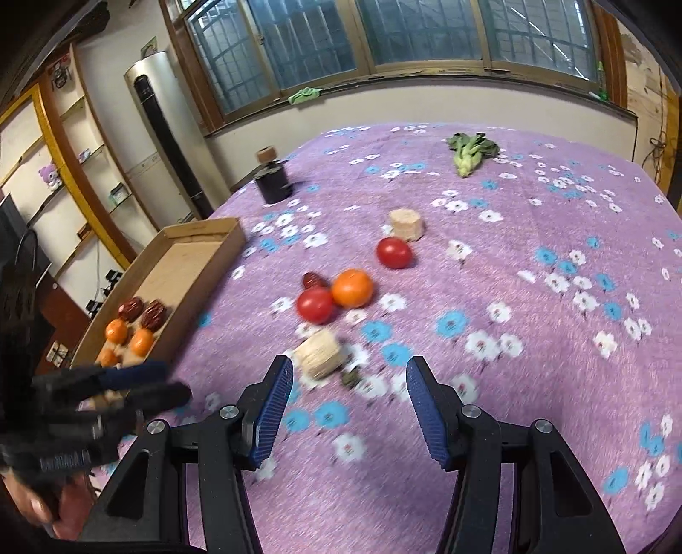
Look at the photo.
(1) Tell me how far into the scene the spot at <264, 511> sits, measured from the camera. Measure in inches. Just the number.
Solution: 4.8
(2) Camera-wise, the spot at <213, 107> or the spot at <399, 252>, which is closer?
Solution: spot at <399, 252>
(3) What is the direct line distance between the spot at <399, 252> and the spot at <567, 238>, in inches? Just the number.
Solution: 7.7
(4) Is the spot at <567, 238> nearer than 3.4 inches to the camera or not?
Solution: no
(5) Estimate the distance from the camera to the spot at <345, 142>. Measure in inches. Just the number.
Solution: 21.6
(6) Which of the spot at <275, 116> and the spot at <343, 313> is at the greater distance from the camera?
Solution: spot at <275, 116>
